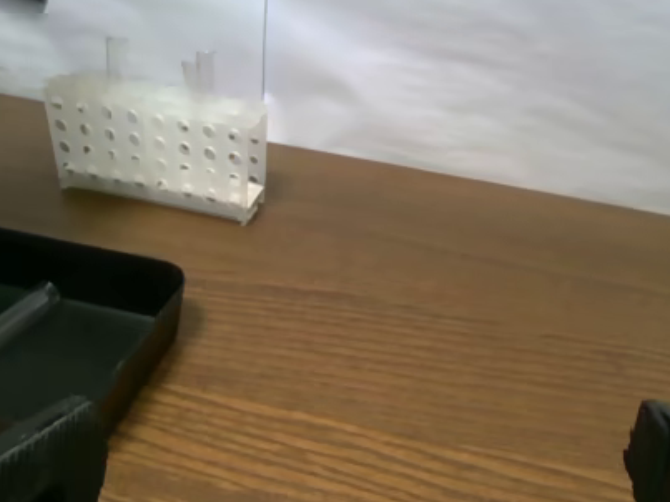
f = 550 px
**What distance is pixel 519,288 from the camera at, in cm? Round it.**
About 45 cm

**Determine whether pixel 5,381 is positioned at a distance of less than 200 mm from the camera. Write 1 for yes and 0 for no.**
0

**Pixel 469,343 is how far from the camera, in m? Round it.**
About 0.39 m

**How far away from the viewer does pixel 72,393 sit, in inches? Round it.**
About 12 in

